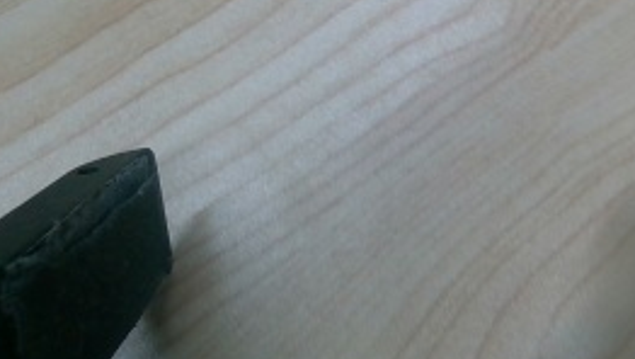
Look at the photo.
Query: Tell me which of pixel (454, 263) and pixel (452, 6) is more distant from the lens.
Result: pixel (452, 6)
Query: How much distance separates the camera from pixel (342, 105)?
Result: approx. 10.8 cm
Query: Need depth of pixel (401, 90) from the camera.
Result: approx. 10.8 cm
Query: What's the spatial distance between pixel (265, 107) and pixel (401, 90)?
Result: approx. 2.8 cm
